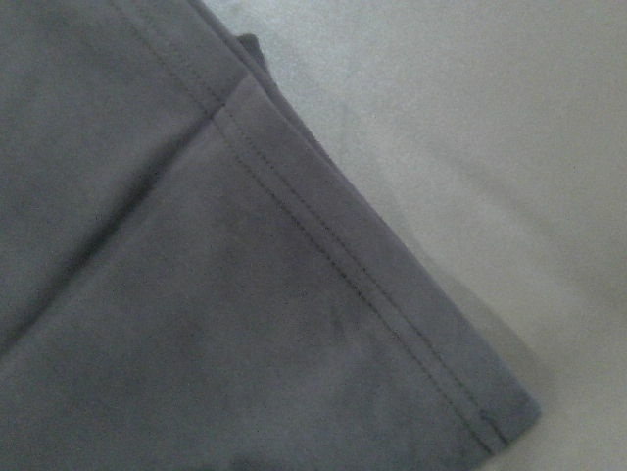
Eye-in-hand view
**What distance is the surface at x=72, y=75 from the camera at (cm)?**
About 16.2 cm

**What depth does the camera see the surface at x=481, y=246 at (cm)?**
About 14.9 cm

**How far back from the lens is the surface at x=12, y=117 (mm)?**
About 163 mm

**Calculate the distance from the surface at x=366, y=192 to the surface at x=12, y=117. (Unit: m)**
About 0.131 m

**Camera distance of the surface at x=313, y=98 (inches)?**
About 6.2 in

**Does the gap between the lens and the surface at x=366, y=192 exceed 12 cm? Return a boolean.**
True

